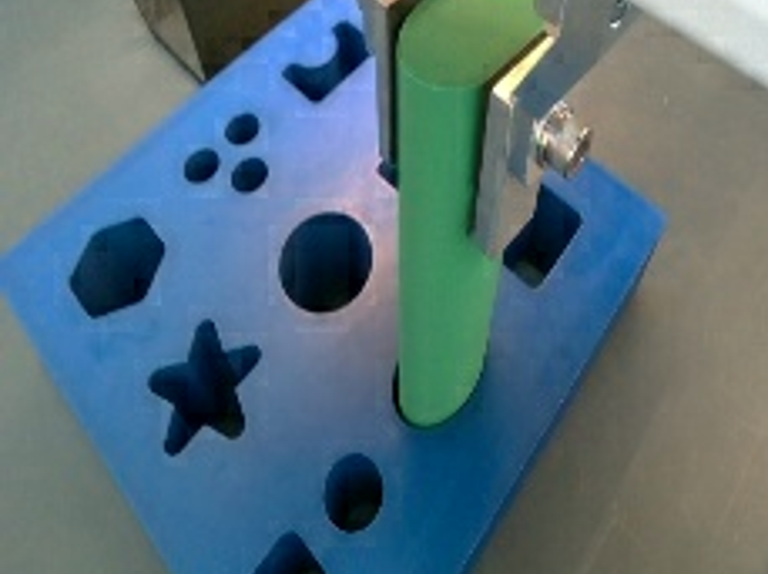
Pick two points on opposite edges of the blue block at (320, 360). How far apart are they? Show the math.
Actual span ~ 23.2 cm
Endpoints: (84, 192), (511, 495)
Span in pixels = sqrt((511 - 84)**2 + (495 - 192)**2) = 524 px
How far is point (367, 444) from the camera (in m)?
0.206
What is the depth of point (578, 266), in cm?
24.0
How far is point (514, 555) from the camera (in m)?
0.234
